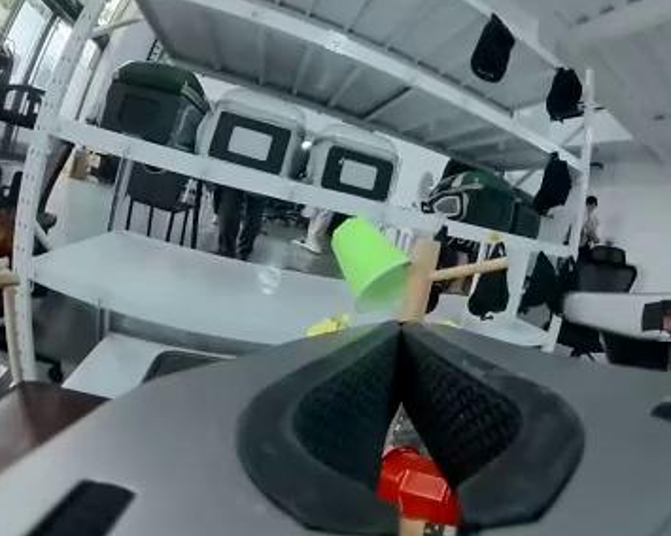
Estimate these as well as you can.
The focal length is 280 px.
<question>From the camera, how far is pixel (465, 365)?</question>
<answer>0.081m</answer>
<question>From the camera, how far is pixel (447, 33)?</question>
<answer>0.881m</answer>
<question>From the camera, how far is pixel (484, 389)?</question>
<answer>0.071m</answer>
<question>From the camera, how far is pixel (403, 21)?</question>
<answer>0.898m</answer>
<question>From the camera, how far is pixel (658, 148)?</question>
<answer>2.100m</answer>
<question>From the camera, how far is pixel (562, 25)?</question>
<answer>1.268m</answer>
